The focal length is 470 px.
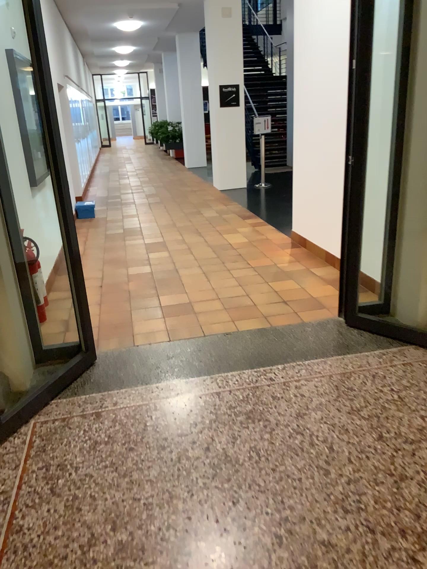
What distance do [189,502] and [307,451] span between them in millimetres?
599

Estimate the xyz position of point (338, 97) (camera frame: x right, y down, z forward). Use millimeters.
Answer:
(1121, -1613, 4230)

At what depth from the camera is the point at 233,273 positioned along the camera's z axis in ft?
15.1

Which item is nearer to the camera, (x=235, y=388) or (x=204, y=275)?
(x=235, y=388)

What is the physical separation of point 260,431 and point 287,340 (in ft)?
3.33

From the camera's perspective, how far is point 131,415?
2.52 meters

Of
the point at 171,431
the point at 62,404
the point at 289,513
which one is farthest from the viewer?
the point at 62,404

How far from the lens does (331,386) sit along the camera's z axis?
2.68m

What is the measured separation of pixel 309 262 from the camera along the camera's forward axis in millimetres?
4785

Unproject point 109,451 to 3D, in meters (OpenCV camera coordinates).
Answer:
(-0.49, 0.82, 2.25)

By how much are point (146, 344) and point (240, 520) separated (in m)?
1.62

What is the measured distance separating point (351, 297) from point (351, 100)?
1290 millimetres

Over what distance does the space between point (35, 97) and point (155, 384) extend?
1.73 metres

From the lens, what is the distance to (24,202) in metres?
4.07

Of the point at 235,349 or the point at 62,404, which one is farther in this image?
the point at 235,349

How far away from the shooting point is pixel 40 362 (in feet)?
10.2

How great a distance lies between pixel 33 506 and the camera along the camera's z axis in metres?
1.96

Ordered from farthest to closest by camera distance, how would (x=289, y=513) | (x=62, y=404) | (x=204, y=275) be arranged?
(x=204, y=275) → (x=62, y=404) → (x=289, y=513)

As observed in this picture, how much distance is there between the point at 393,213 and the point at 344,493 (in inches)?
78.7

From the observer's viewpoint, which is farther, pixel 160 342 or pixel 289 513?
pixel 160 342

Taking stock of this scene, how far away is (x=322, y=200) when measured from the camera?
15.6 ft

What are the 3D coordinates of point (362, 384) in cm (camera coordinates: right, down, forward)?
(85, 60, 268)

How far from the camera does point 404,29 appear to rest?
296cm
